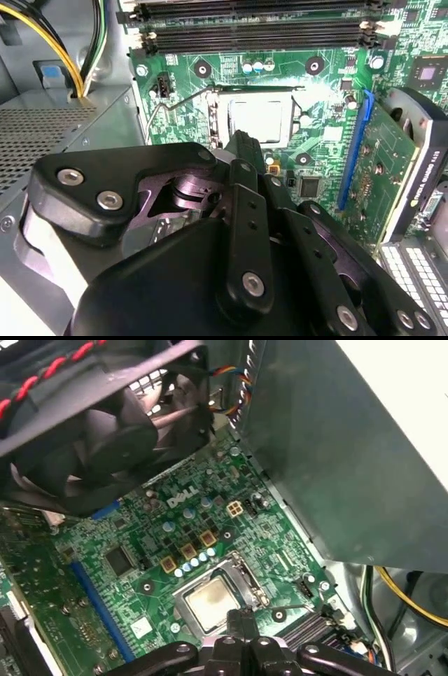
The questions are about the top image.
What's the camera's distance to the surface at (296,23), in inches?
7 in.
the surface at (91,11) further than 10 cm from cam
Yes.
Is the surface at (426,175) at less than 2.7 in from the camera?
No.
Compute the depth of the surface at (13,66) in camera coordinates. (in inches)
8 in.
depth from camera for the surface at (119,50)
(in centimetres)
20 cm.
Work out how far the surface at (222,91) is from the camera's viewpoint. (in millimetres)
196 mm.
